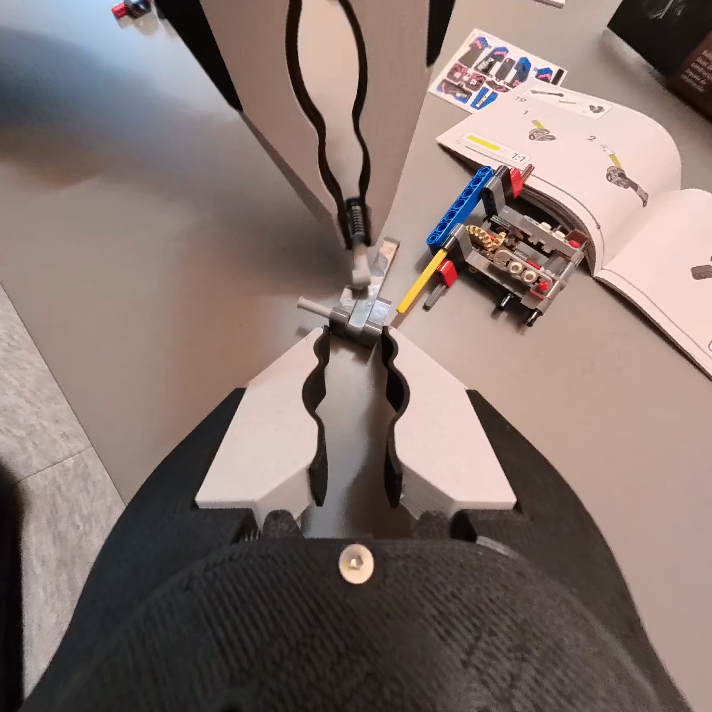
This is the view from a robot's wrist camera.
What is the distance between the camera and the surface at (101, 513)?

Around 7.1 inches

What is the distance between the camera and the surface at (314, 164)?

Around 4.3 inches

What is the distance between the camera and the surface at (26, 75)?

Around 7.4 inches

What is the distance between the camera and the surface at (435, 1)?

Around 3.2 inches

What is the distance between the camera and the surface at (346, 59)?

Around 8.4 inches

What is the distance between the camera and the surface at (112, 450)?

Around 5.2 inches

